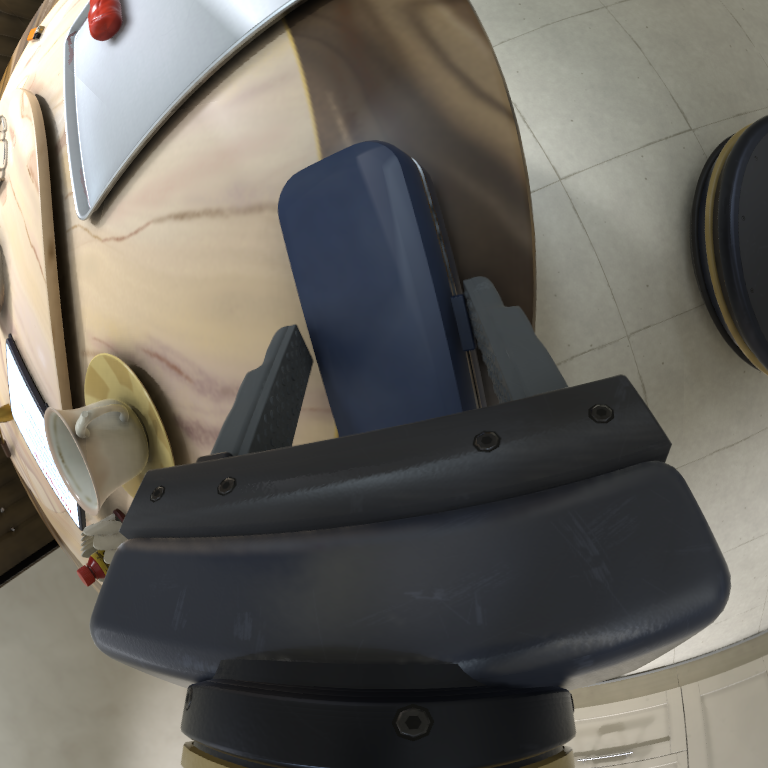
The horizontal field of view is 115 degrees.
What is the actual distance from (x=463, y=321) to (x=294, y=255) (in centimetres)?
7.4

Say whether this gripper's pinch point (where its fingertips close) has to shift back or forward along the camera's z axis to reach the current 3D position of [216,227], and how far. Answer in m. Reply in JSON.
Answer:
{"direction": "forward", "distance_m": 0.052}

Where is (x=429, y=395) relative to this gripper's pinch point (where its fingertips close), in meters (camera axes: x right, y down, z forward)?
(0.017, 0.030, -0.012)

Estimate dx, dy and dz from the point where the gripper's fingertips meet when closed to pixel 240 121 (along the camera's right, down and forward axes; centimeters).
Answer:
(-8.5, -13.1, 2.6)

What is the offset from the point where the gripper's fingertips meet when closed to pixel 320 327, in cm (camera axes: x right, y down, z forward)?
(-2.6, 0.2, -0.1)

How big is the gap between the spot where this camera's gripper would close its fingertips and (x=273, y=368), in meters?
0.050

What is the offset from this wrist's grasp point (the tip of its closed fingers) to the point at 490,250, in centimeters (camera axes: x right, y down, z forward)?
(4.7, -3.4, 0.3)

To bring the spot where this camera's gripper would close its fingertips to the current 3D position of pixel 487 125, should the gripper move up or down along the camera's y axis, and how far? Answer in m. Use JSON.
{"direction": "up", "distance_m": 0.090}

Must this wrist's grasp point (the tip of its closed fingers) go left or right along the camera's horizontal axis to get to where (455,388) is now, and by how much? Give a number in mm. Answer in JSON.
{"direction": "right", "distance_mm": 26}

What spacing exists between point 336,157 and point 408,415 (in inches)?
4.14

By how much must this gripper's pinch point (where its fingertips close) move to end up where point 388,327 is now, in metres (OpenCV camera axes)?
(0.002, 0.004, -0.013)

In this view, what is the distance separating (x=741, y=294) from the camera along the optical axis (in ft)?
1.497

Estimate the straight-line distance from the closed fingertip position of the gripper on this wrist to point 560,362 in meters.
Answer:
0.827

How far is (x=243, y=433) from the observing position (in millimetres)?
104

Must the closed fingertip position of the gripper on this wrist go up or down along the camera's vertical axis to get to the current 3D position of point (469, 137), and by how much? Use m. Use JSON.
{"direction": "up", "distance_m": 0.085}

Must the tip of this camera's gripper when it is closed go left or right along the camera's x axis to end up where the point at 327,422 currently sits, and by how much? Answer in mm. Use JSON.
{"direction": "left", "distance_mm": 32}

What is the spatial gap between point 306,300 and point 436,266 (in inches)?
2.18

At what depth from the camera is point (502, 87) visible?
13.1 centimetres

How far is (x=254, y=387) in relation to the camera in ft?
0.398

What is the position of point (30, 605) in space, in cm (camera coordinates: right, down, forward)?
(-168.3, 105.5, 103.2)
